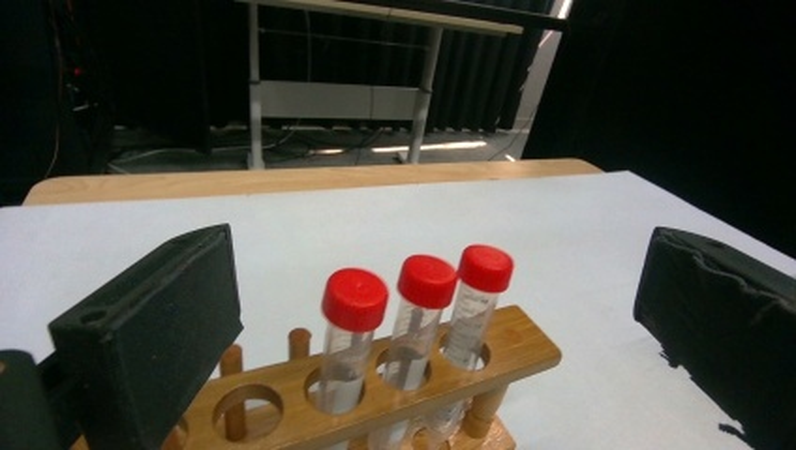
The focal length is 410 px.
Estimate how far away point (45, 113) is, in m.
1.100
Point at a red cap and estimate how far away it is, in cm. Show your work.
Position in the image: (355, 295)
Opposite edges: (347, 330), (362, 270)
Size in pixels = √((362 − 347)² + (330 − 270)²) = 62 px
True size ≈ 2.1 cm
Depth = focal length × true size / size in pixels = 410 × 2.1 / 62 = 13.9 cm
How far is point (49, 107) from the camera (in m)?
1.097
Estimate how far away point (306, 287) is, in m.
0.320
